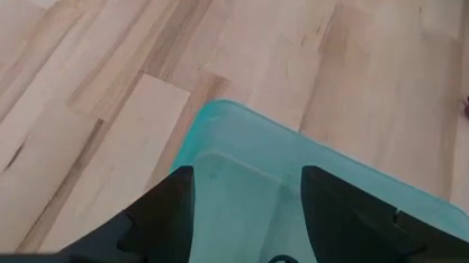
fingers to the teal bin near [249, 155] how far
[inches]
Answer: About 6.6 inches
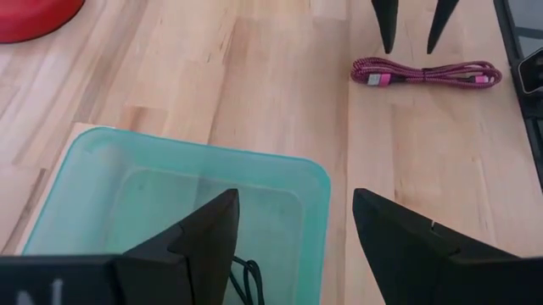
fingers to the teal bin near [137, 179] how far
[inches]
Answer: About 7.8 inches
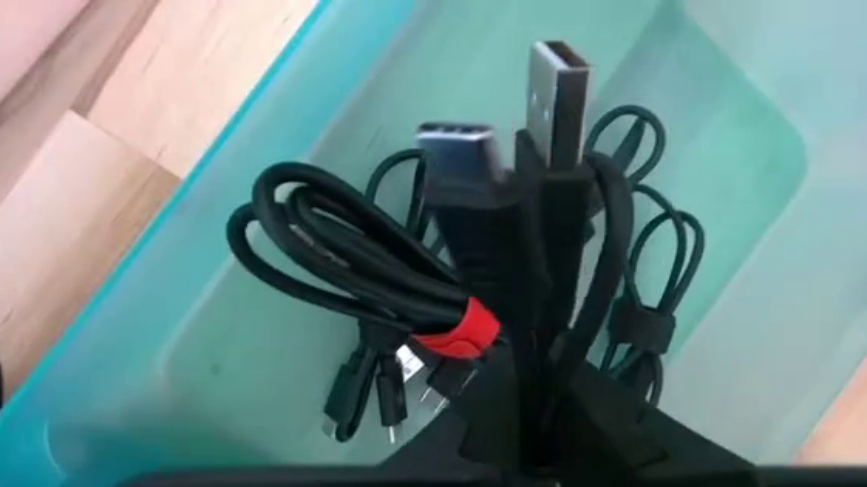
fingers to the teal bin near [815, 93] how far
[inches]
Answer: About 7.8 inches
